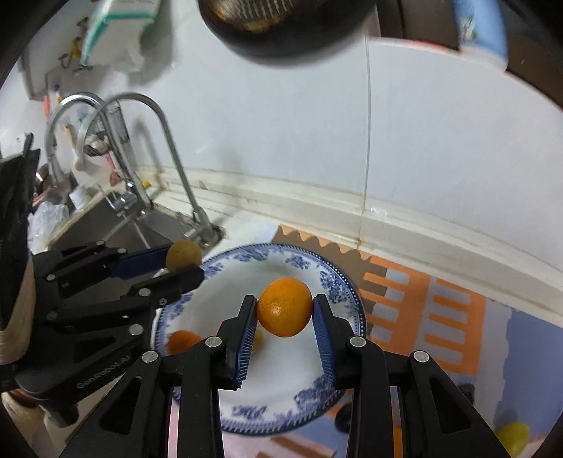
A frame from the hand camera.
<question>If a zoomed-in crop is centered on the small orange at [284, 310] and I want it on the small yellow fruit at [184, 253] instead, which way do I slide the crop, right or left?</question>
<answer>Left.</answer>
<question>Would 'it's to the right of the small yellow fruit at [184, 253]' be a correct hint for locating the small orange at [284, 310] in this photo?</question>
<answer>Yes.</answer>
